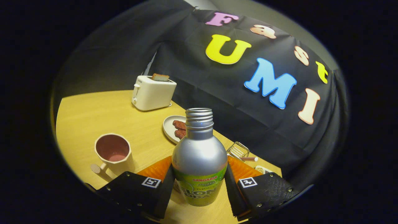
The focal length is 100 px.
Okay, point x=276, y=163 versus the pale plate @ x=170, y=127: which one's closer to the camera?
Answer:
Should be the pale plate @ x=170, y=127.
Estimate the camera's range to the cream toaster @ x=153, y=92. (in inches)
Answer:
Looks like 17.1 in.
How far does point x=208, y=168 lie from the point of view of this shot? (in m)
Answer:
About 0.086 m.
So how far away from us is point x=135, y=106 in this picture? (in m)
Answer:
0.428 m.
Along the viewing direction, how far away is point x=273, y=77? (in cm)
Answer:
Close to 48.7 cm.
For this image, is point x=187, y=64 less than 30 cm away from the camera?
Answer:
No
